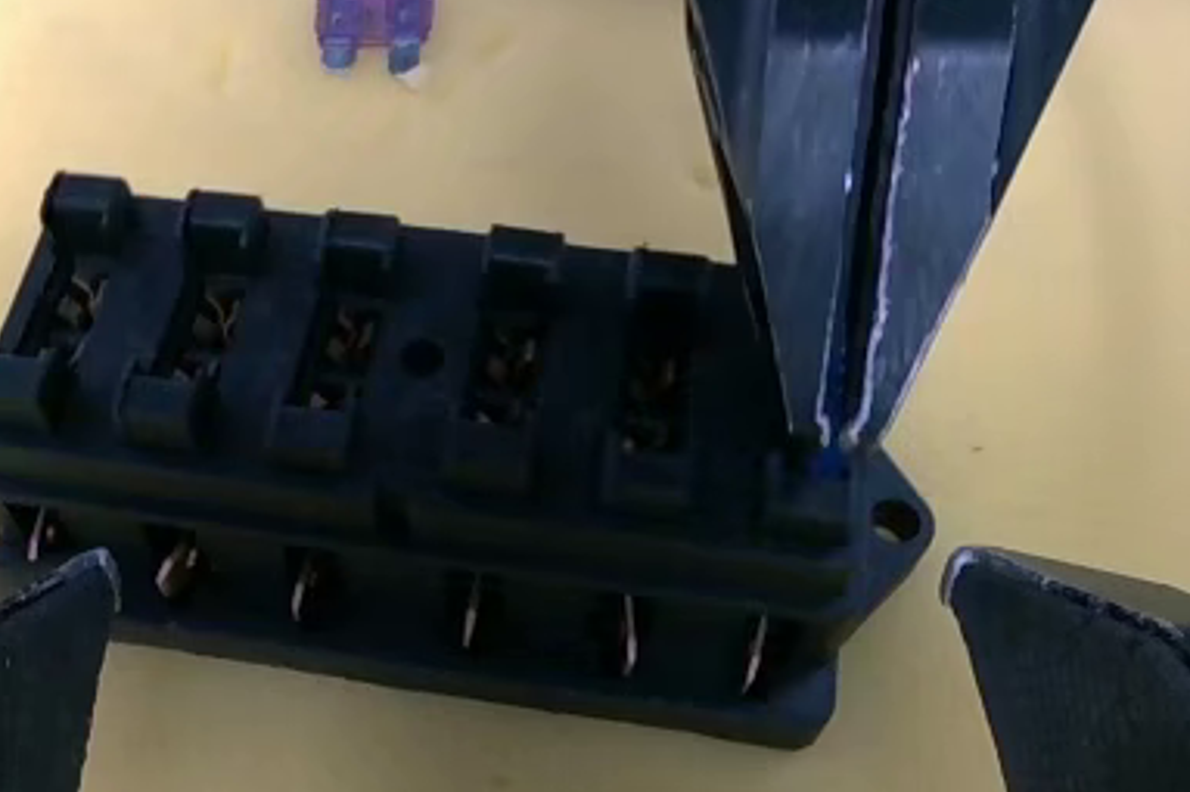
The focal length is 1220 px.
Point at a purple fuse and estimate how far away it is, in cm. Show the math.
Position in the image: (361, 7)
Endpoints: (318, 23), (430, 23)
Apparent span = 430 − 318 = 112 px
True span ≈ 1.9 cm
Distance = focal length × true span ÷ apparent span = 1220 × 1.9 ÷ 112 = 20.7 cm
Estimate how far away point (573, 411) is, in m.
0.130
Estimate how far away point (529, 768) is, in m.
0.144
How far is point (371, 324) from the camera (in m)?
0.142
